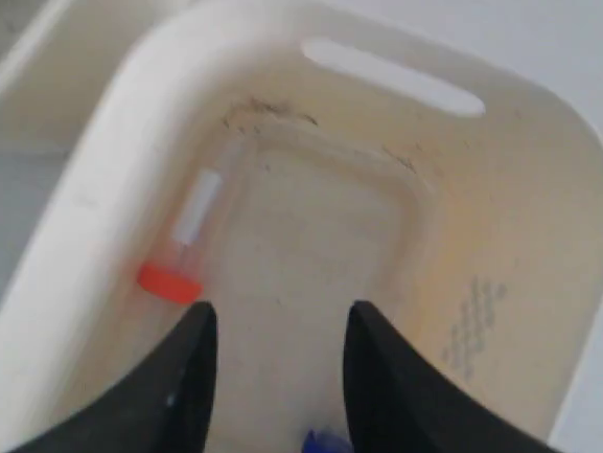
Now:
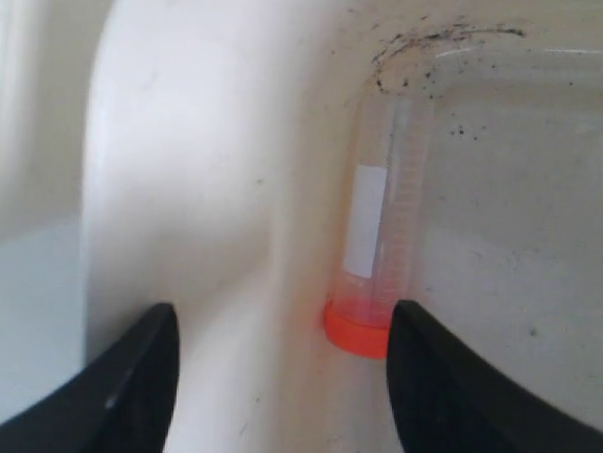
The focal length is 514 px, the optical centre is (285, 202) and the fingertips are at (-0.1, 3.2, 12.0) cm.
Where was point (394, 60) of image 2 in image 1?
[241, 111]
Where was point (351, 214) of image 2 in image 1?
[188, 199]
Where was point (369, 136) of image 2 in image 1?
[212, 153]
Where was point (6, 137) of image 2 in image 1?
out of view
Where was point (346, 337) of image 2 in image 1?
[161, 283]
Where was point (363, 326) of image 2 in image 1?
[176, 275]
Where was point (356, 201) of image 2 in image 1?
[194, 190]
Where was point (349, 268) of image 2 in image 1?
[175, 235]
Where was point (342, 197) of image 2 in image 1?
[184, 186]
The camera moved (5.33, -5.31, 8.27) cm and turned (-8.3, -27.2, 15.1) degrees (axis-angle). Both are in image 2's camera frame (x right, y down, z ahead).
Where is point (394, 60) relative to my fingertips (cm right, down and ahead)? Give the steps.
In image 1: (241, 111)
Lens distortion: small
With the camera's turn undone = (241, 111) rotated by (8.3, 27.2, -15.1) degrees = (460, 4)
Shift in x = 460 - 394 = 66 px
Pixels from centre = 460 - 285 = 175 px
Depth = (focal length × move right - pixels from centre × move ahead) / shift = (514 × 5.33 - 175 × 8.27) / 66 = (2739.62 - 1447.25) / 66 = 1292.37 / 66 = 19.6 cm
Right of the camera = (x - centre x) × depth / focal length = (394 - 285) × 19.6 / 514 = 4.2 cm
Down from the camera = (y - centre y) × depth / focal length = (60 - 202) × 19.6 / 514 = -5.4 cm
Offset = (right, down, depth) - fingertips = (4.2, -5.4, 19.6) - (-0.1, 3.2, 12.0) = (4.3, -8.6, 7.6) cm
Between the fingers? no
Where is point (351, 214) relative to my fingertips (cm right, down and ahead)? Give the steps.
In image 1: (188, 199)
Lens distortion: small
With the camera's turn undone = (188, 199) rotated by (8.3, 27.2, -15.1) degrees = (427, 115)
Shift in y = 115 - 214 = -99 px
Pixels from centre = 115 - 202 = -87 px
Depth = (focal length × move down - pixels from centre × move ahead) / shift = (514 × (-5.31) - (-87) × 8.27) / (-99) = (-2729.34 - (-719.49)) / (-99) = -2009.85 / (-99) = 20.3 cm
Right of the camera = (x - centre x) × depth / focal length = (351 - 285) × 20.3 / 514 = 2.6 cm
Down from the camera = (y - centre y) × depth / focal length = (214 - 202) × 20.3 / 514 = 0.5 cm
Offset = (right, down, depth) - fingertips = (2.6, 0.5, 20.3) - (-0.1, 3.2, 12.0) = (2.7, -2.7, 8.3) cm
Between the fingers? no
